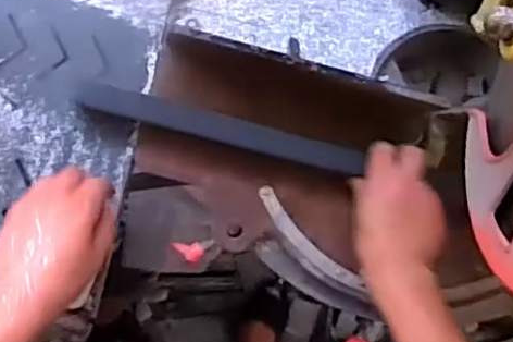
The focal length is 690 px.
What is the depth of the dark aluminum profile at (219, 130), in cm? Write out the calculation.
Edges: (78, 91), (364, 167)
Real size ~ 29.5 cm
Size in the image = sqrt((364 - 78)**2 + (167 - 91)**2) = 296 px
Distance from the camera = focal length * real size / size in the image = 690 * 29.5 / 296 = 68.8 cm
